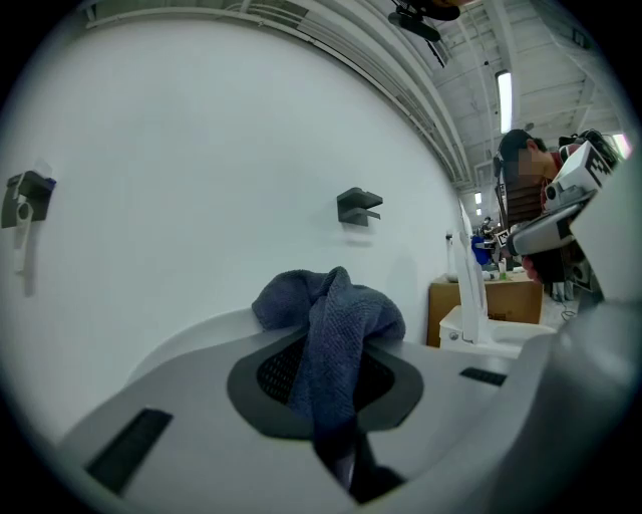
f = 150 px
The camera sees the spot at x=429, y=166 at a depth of 159 cm.
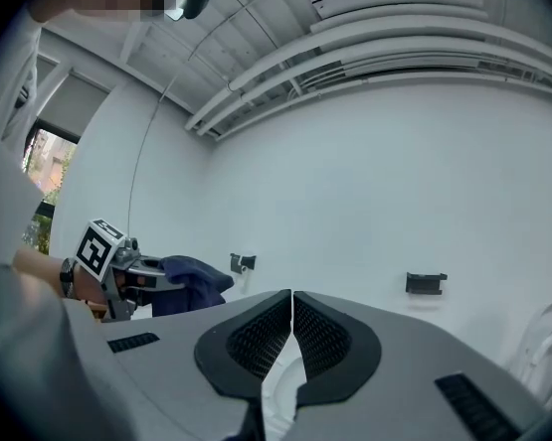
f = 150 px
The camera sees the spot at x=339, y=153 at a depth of 88 cm.
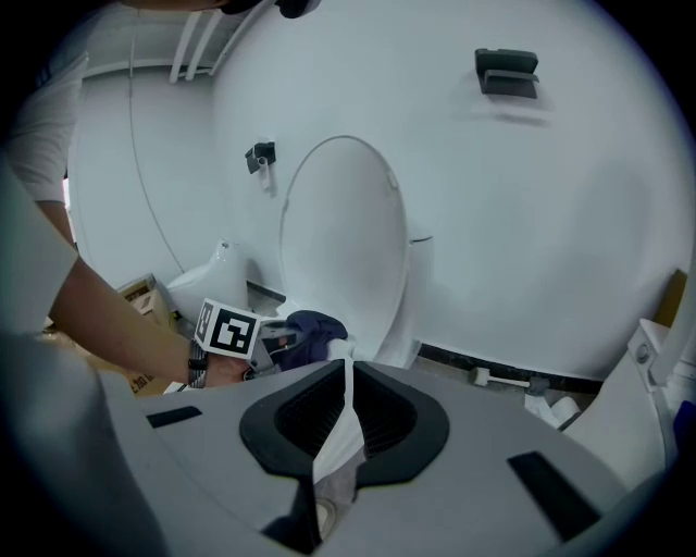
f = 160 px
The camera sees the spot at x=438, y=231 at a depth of 47 cm.
